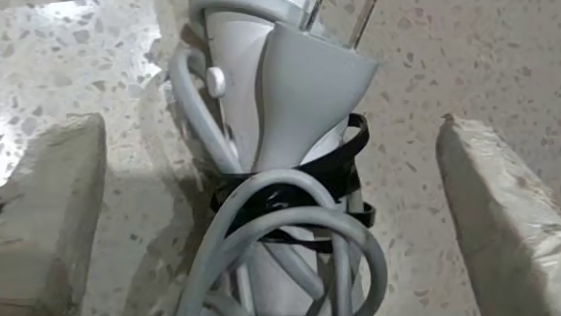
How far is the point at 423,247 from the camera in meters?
0.21

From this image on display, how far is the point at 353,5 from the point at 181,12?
2.30 inches

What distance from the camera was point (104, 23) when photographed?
0.18 m

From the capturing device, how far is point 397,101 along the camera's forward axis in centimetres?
21.2

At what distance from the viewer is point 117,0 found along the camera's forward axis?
0.18m

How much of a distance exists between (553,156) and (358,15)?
0.312 ft

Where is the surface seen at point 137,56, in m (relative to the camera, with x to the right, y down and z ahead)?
(-0.043, -0.030, 0.182)

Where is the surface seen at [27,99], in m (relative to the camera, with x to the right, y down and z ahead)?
(-0.071, -0.017, 0.168)

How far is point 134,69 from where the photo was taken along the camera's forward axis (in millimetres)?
181

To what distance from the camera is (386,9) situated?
21.3 centimetres

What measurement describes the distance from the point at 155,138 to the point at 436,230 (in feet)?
0.33

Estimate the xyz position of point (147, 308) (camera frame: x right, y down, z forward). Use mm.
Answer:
(-39, 45, 179)

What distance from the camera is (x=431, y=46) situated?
21.8 cm

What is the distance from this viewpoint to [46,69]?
0.17 metres

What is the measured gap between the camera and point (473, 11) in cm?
22.6

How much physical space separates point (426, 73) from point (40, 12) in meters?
0.13
